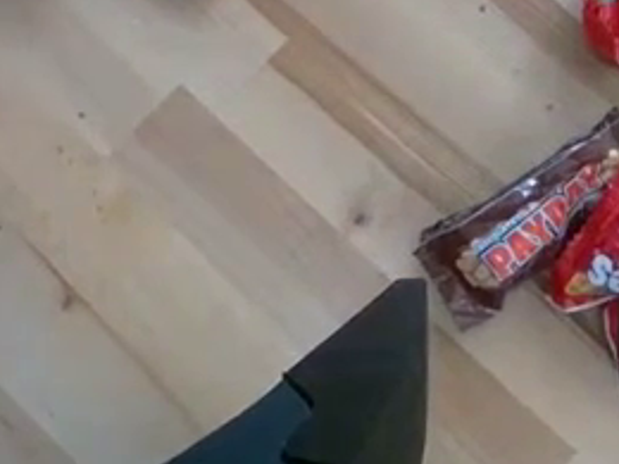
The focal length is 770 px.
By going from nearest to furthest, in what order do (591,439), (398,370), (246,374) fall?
(398,370) → (591,439) → (246,374)

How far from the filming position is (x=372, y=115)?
1.044 ft

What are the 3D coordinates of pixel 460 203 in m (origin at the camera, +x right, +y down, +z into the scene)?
(0.061, -0.011, 0.308)

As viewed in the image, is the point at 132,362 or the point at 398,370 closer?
the point at 398,370

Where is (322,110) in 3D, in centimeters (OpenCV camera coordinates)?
(0.6, -5.0, 32.2)

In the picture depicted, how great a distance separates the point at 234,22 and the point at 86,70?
6.4cm

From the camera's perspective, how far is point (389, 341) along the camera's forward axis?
0.09m

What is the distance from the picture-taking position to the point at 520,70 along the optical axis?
12.10 inches

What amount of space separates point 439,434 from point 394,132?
0.12 meters

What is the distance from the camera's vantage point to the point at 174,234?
1.081ft

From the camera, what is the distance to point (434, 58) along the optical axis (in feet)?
1.03

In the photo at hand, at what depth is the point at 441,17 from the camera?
1.037ft

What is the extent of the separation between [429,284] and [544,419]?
69 millimetres

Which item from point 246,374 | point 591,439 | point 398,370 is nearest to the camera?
point 398,370

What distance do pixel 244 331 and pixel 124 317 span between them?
0.157 ft

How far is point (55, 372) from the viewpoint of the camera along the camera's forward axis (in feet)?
1.09

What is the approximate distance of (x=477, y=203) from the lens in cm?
30.6

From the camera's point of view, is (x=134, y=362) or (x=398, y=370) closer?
(x=398, y=370)

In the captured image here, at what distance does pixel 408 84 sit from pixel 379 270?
7.7 centimetres

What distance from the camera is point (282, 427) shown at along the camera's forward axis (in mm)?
70

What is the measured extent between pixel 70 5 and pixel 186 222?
0.349 feet

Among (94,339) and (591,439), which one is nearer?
(591,439)

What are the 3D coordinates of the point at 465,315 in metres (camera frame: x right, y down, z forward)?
(0.060, 0.032, 0.295)
